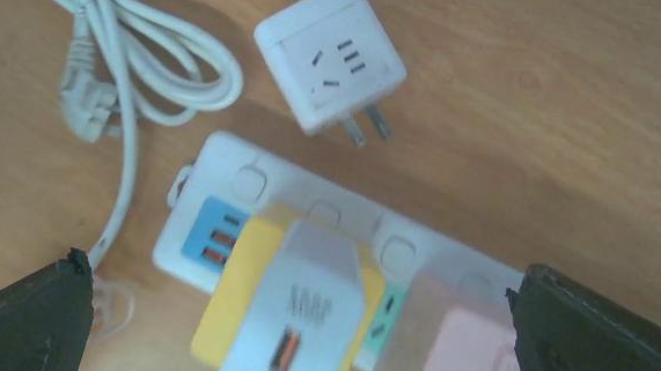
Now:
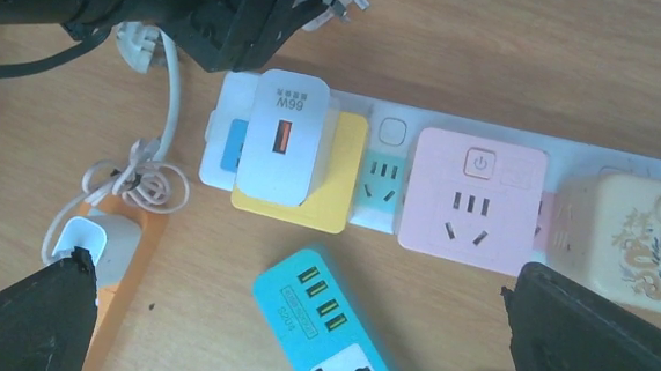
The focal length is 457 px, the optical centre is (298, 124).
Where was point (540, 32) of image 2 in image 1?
[572, 165]
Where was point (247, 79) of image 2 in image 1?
[224, 181]
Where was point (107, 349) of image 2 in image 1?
out of view
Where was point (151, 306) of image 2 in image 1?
out of view
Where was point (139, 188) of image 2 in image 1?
hidden
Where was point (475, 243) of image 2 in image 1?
out of view
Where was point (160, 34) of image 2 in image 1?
[118, 98]
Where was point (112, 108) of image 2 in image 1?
[46, 172]
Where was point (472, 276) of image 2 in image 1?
out of view
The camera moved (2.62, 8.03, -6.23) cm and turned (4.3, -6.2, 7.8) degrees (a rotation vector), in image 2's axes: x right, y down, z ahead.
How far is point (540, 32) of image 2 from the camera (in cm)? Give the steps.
In image 1: (572, 165)
Lens distortion: small
With the camera's turn undone = (572, 165) rotated by (-4.3, 6.2, -7.8) degrees = (652, 160)
Shift in y = 160 - 32 = 128 px
Pixels from centre = 160 - 124 = 36 px
Depth = (focal length * move down - pixels from centre * move ahead) / shift = (457 * 8.03 - 36 * (-6.23)) / 128 = (3669.71 - (-224.28)) / 128 = 3893.99 / 128 = 30.4 cm
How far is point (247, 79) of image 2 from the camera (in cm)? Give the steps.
In image 1: (224, 181)
Lens distortion: small
With the camera's turn undone = (224, 181) rotated by (-4.3, 6.2, -7.8) degrees = (284, 222)
Shift in y = 222 - 79 = 143 px
Pixels from centre = 222 - 124 = 98 px
Depth = (focal length * move down - pixels from centre * move ahead) / shift = (457 * 8.03 - 98 * (-6.23)) / 143 = (3669.71 - (-610.54)) / 143 = 4280.25 / 143 = 29.9 cm
